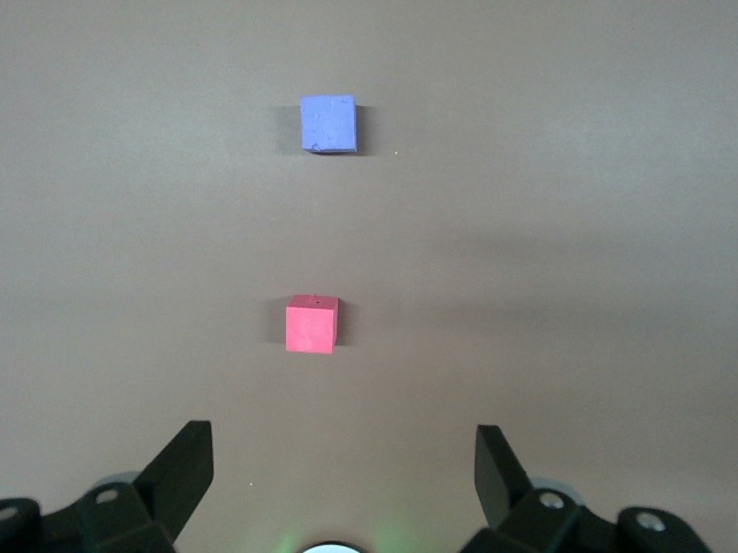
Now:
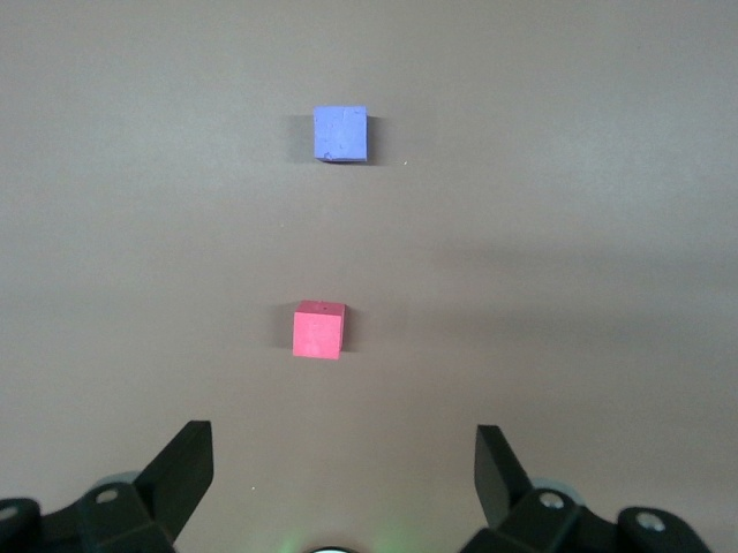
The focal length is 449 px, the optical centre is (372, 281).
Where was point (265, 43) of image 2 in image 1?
[250, 32]
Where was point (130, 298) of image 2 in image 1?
[122, 296]
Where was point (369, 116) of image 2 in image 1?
[357, 106]
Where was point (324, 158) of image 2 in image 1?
[312, 149]
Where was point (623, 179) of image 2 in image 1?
[619, 164]
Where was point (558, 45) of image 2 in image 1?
[550, 27]
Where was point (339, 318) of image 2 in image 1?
[332, 312]
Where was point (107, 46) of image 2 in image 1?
[89, 39]
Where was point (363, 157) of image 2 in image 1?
[353, 147]
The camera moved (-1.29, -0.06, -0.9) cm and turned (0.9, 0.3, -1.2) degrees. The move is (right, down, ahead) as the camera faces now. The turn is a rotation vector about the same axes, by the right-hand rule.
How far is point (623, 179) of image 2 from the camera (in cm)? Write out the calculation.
Same point in image 1: (619, 164)
Lens distortion: small
Corrected for the turn = (619, 164) rotated by (-0.9, -0.3, 1.2) degrees = (617, 177)
Shift in x = 617 - 623 = -6 px, too small to triangulate
Depth by eye ≈ 58.8 cm
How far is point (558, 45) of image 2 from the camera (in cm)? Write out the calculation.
Same point in image 1: (550, 27)
Lens distortion: small
Corrected for the turn = (550, 27) rotated by (-0.9, -0.3, 1.2) degrees = (551, 40)
Shift in x = 551 - 558 = -7 px, too small to triangulate
Depth by eye ≈ 55.7 cm
